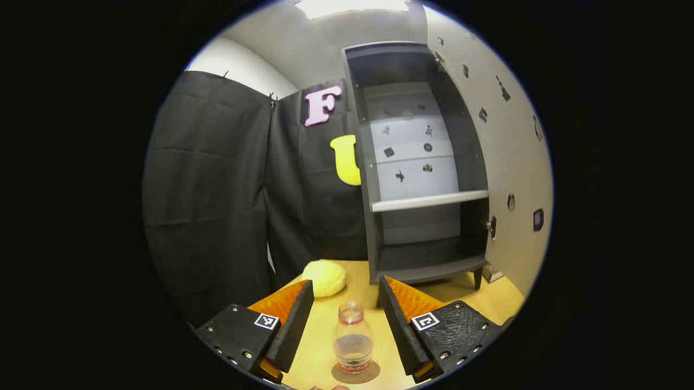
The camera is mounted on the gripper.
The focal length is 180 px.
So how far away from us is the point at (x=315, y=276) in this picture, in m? 0.555 metres.
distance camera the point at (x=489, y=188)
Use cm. 35.1 centimetres from the camera.
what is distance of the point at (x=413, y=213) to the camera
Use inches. It's roughly 27.2 inches from the lens.
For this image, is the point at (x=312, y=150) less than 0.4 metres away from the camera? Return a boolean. False
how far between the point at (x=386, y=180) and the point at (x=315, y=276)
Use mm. 509 millimetres
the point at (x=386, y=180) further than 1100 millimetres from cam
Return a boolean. False
